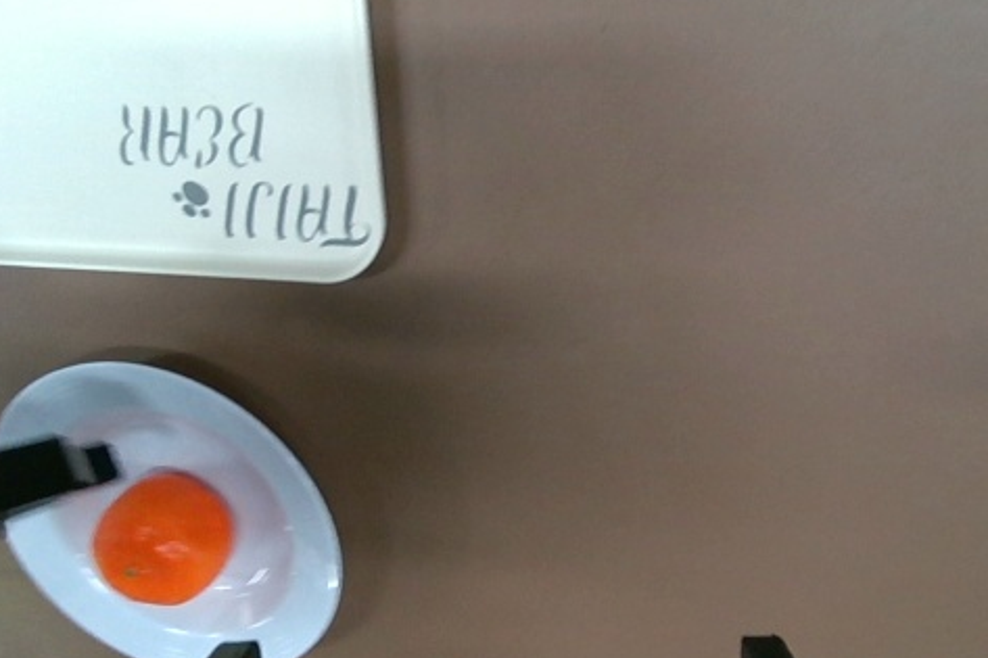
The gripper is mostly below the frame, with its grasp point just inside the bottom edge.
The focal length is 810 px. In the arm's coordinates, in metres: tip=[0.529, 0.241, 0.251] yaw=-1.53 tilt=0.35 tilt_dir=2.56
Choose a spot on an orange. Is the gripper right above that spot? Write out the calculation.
Orange: pixel (166, 531)
Spot straight below the gripper: (638, 280)
Error right in the image ≈ -0.253 m
Error up in the image ≈ -0.143 m
Image right, in the arm's axes = (cos(yaw), sin(yaw)) = (cos(-1.53), sin(-1.53)) = (0.041, -0.999)
Image up, in the arm's axes = (-sin(yaw), cos(yaw)) = (0.999, 0.041)
Move = error right × image right + error up × image up = -0.253 × (0.041, -0.999) + (-0.143) × (0.999, 0.041) = (-0.153, 0.247) m
Target = tip + move = (0.529, 0.241) + (-0.153, 0.247) = (0.376, 0.488) m
Distance to move = √((-0.153)² + 0.247²) = 0.291 m
Lined up (within 0.02 m)? 0.291 ≥ 0.02, so no
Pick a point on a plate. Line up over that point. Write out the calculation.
Plate: pixel (161, 420)
Spot straight below the gripper: (638, 280)
Error right in the image ≈ -0.266 m
Error up in the image ≈ -0.091 m
Image right, in the arm's axes = (cos(yaw), sin(yaw)) = (cos(-1.53), sin(-1.53)) = (0.041, -0.999)
Image up, in the arm's axes = (-sin(yaw), cos(yaw)) = (0.999, 0.041)
Move = error right × image right + error up × image up = -0.266 × (0.041, -0.999) + (-0.091) × (0.999, 0.041) = (-0.102, 0.262) m
Target = tip + move = (0.529, 0.241) + (-0.102, 0.262) = (0.427, 0.503) m
Distance to move = √((-0.102)² + 0.262²) = 0.281 m
Already lined up (within 0.02 m)? 0.281 ≥ 0.02, so no
